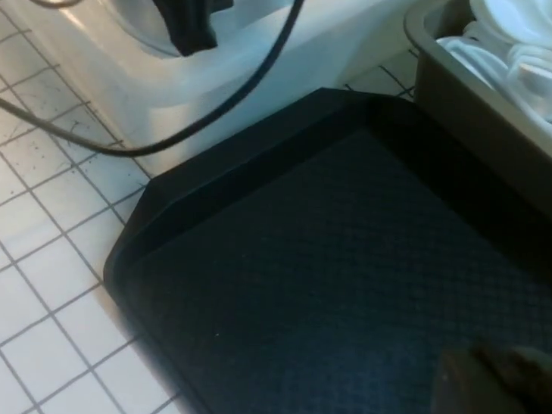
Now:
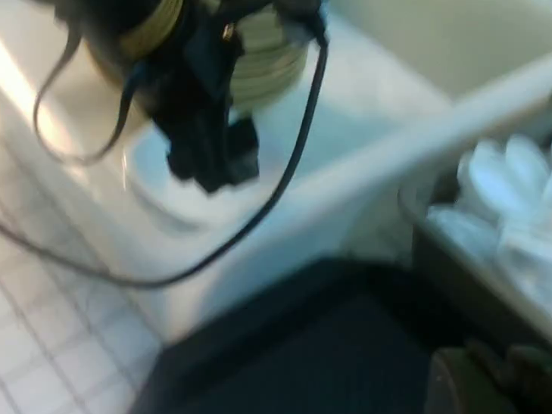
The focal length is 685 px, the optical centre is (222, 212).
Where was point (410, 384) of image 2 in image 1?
[407, 219]
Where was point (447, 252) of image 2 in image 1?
[455, 80]
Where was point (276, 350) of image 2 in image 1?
[269, 185]
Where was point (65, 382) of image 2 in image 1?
[48, 216]
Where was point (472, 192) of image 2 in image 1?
[483, 19]
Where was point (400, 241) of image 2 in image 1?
[403, 72]
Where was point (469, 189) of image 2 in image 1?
[480, 16]
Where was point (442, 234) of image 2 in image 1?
[452, 60]
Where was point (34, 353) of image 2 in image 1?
[14, 187]
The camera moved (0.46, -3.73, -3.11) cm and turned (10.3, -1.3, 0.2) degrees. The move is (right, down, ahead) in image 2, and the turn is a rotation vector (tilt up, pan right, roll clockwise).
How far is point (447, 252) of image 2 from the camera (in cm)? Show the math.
In image 1: (455, 80)
Lens distortion: small
With the camera's turn undone = (455, 80) rotated by (-10.3, 1.3, -0.2) degrees = (468, 203)
Parallax in y = 203 - 252 = -49 px
Pixels from centre = 203 - 212 = -9 px
Depth = (focal length × move down - pixels from centre × move ahead) / parallax = (685 × (-3.73) - (-9) × (-3.11)) / (-49) = (-2555.05 - 27.99) / (-49) = -2583.04 / (-49) = 52.7 cm
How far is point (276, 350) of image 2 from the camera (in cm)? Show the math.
In image 1: (269, 185)
Lens distortion: small
With the camera's turn undone = (269, 185) rotated by (-10.3, 1.3, -0.2) degrees = (285, 309)
Parallax in y = 309 - 350 = -41 px
Pixels from centre = 309 - 212 = 97 px
Depth = (focal length × move down - pixels from centre × move ahead) / parallax = (685 × (-3.73) - 97 × (-3.11)) / (-41) = (-2555.05 - (-301.67)) / (-41) = -2253.38 / (-41) = 55.0 cm
